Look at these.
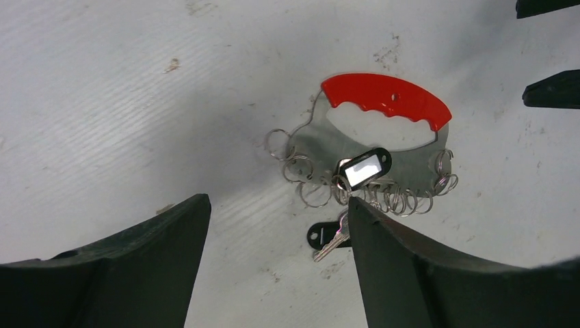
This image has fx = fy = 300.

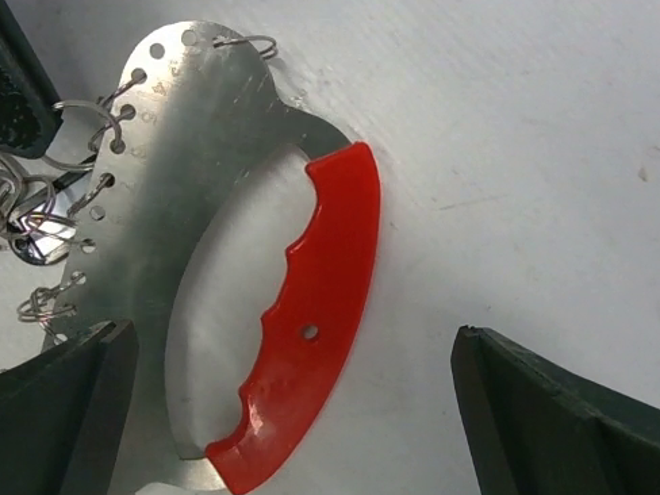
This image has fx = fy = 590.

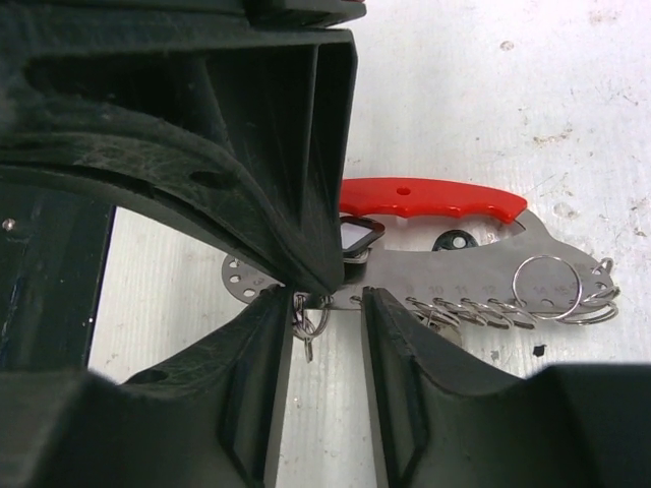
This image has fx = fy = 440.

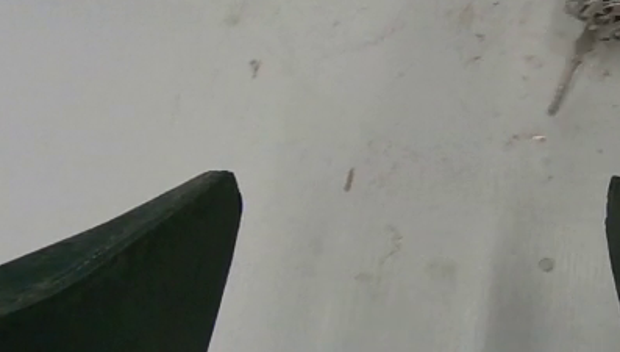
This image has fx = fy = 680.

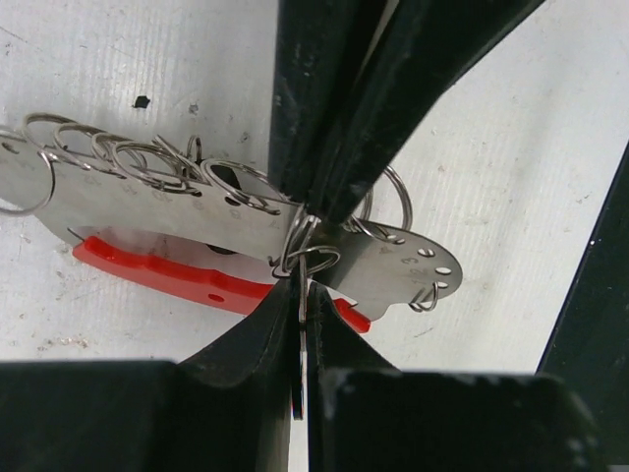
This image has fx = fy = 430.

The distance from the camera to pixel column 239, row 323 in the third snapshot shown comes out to 10.7cm.
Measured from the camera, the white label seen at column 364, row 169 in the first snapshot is 22.9cm away.
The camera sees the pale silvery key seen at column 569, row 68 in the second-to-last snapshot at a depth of 31.3cm.
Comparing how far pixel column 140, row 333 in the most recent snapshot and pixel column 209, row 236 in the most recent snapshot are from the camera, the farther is pixel column 140, row 333 in the most recent snapshot.
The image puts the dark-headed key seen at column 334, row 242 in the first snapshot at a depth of 23.8cm.
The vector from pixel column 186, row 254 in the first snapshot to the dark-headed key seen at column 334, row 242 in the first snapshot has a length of 14.6cm.
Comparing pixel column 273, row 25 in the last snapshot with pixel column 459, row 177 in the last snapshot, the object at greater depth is pixel column 459, row 177 in the last snapshot.
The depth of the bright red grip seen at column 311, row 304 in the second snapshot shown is 18.4cm.
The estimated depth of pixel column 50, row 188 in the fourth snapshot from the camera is 44.9cm.
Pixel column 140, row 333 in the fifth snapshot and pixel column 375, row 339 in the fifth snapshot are 11.3cm apart.
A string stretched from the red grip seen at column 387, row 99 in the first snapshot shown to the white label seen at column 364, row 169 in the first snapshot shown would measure 5.7cm.
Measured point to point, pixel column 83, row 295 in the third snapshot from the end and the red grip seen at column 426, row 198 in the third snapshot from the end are 21.1cm apart.
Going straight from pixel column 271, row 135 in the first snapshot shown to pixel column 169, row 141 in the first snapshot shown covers 6.7cm.
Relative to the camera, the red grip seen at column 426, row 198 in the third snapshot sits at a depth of 20.4cm.
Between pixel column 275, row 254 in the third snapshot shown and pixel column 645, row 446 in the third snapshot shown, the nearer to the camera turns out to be pixel column 645, row 446 in the third snapshot shown.
